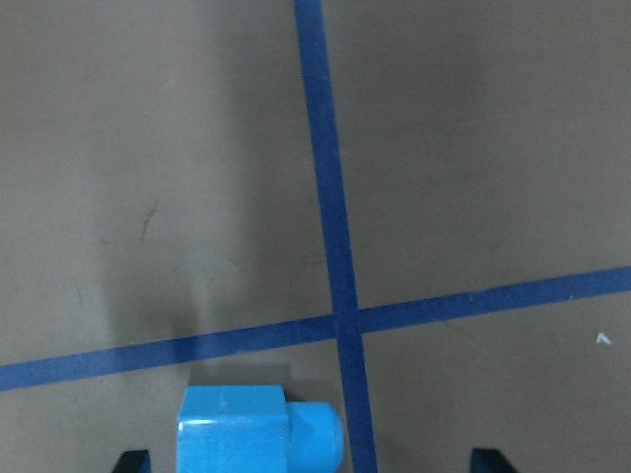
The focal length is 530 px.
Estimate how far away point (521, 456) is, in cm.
21.8
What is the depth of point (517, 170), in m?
0.201
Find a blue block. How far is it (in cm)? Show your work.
Position in the image: (246, 440)
Edges: (177, 462), (339, 462)
Size in the image = 339 − 177 = 162 px
Actual size ≈ 5.7 cm
Depth = focal length × actual size / size in the image = 530 × 5.7 / 162 = 18.6 cm
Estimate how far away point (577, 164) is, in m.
0.202
